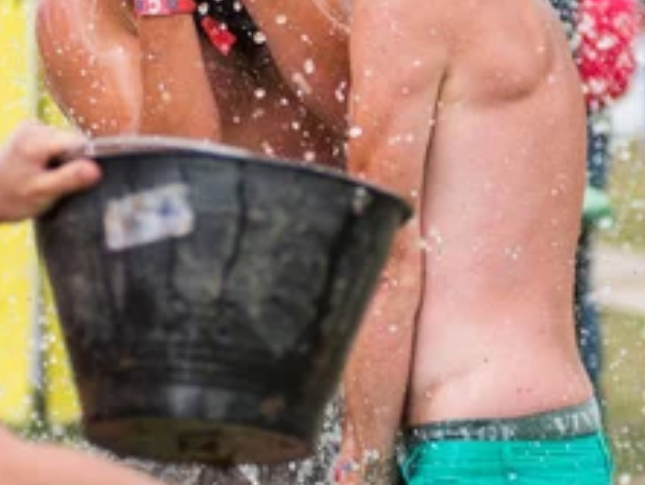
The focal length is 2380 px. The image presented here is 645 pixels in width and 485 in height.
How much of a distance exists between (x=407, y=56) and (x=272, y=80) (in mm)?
577

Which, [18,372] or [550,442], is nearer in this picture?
[550,442]

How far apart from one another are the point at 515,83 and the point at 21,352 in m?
5.29

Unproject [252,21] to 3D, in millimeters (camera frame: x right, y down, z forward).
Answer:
(-109, -344, 3700)

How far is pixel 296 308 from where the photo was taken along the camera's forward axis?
2284mm

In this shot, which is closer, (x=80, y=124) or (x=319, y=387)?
(x=319, y=387)

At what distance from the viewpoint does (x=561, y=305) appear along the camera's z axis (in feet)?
11.0

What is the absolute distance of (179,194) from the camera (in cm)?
225

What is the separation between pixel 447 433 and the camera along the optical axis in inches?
128

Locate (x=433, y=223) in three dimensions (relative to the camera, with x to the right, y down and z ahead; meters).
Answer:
(0.15, -0.03, 3.29)

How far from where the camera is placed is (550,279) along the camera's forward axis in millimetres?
3320

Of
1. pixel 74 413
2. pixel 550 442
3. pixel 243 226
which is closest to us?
pixel 243 226

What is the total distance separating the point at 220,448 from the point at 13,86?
19.8ft

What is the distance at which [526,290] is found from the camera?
10.8 feet

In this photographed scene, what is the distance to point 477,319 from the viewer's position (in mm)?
3278

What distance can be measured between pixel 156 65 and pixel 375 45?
381 mm

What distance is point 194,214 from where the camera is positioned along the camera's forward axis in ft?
7.38

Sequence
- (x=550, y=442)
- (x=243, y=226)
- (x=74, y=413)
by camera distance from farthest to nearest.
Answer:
(x=74, y=413), (x=550, y=442), (x=243, y=226)

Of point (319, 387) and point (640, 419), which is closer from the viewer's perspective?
point (319, 387)

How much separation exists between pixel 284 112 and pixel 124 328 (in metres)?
1.53

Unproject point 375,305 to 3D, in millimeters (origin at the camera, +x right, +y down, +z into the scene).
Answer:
(71, 85, 3229)

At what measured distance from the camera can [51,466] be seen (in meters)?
2.01

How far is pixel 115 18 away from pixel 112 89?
12 cm
